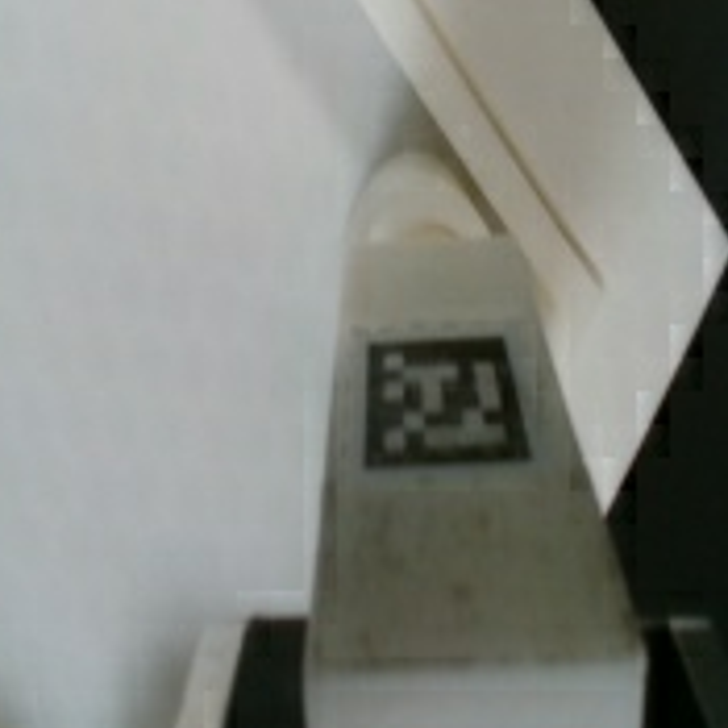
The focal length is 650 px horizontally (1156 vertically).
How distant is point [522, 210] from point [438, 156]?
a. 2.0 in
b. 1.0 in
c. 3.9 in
b
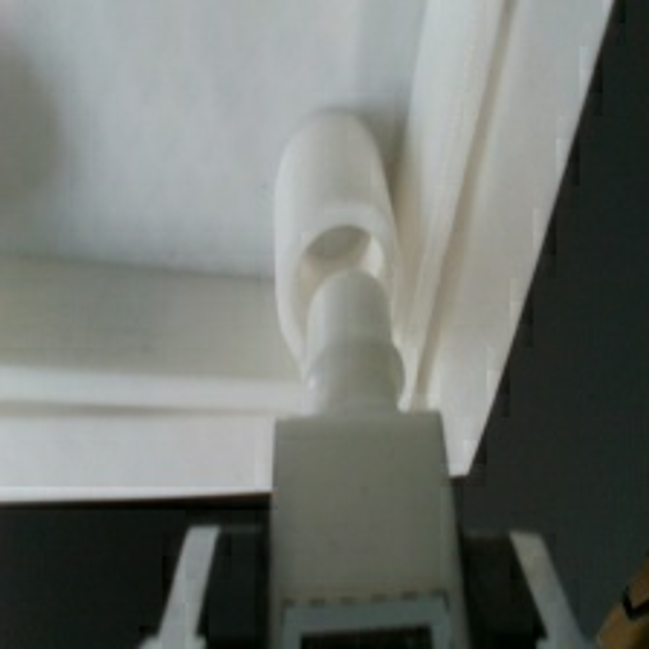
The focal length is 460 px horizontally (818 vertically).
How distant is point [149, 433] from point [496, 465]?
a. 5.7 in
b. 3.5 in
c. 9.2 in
a
